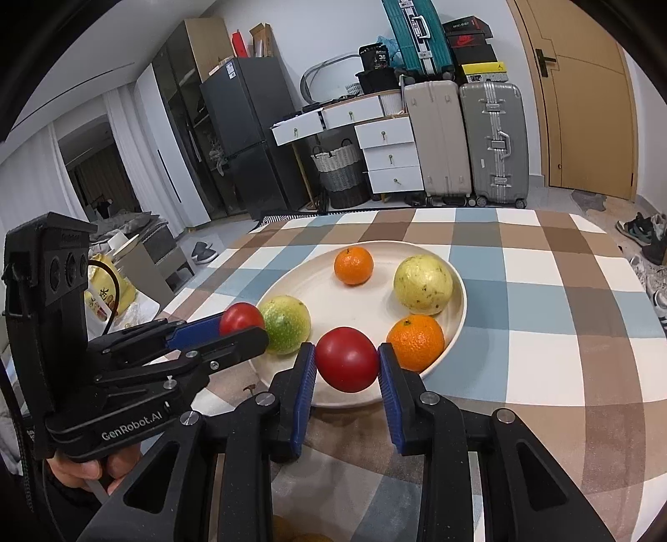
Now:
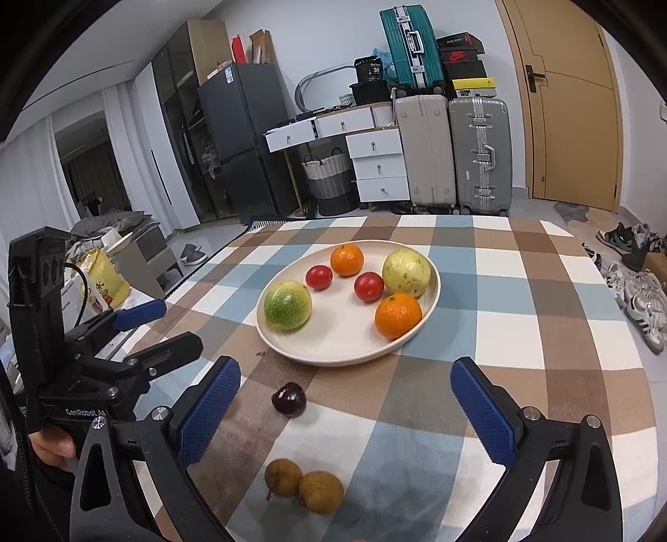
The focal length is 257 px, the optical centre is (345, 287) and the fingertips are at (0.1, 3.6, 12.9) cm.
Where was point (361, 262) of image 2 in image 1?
[370, 268]
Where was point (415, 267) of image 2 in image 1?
[436, 277]
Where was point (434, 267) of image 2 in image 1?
[456, 274]
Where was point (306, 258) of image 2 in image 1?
[309, 262]
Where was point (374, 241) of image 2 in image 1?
[385, 242]
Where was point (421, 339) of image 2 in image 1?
[443, 369]
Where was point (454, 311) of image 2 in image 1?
[482, 331]
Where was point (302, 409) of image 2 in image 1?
[296, 456]
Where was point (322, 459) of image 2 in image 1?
[319, 516]
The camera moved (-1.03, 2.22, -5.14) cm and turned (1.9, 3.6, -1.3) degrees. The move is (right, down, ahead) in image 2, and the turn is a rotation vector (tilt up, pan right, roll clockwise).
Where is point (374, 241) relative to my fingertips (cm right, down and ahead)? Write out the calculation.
In image 1: (385, 242)
Lens distortion: small
With the camera's turn undone = (385, 242) rotated by (-1.9, -3.6, 1.3) degrees = (369, 252)
Shift in y = 252 - 241 = 11 px
Pixels from centre = 252 - 287 = -35 px
Depth = (focal length * move down - pixels from centre * move ahead) / shift = (257 * 2.22 - (-35) * (-5.14)) / 11 = (570.54 - 179.9) / 11 = 390.64 / 11 = 35.5 cm
Right of the camera ≈ 4.0 cm
Down from the camera ≈ -6.6 cm
Offset = (right, down, depth) - fingertips = (4.0, -6.6, 35.5) - (0.1, 3.6, 12.9) = (3.9, -10.2, 22.6) cm
Is that point where the fingertips would close? no
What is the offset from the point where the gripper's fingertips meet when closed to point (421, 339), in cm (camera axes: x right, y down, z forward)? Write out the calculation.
In image 1: (443, 369)
Lens distortion: too large to triangulate
Depth by eye ≈ 23.8 cm
Right of the camera ≈ 7.4 cm
Down from the camera ≈ 5.0 cm
Offset = (right, down, depth) - fingertips = (7.4, 5.0, 23.8) - (0.1, 3.6, 12.9) = (7.3, 1.4, 10.9) cm
Is that point where the fingertips would close? no
